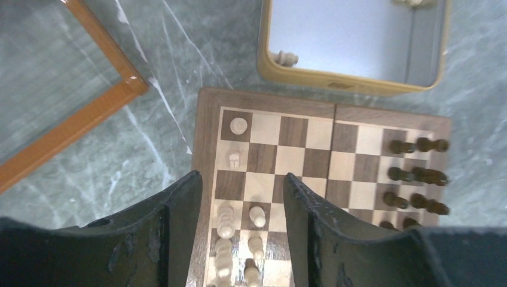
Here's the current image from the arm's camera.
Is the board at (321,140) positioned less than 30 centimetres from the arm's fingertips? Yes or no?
yes
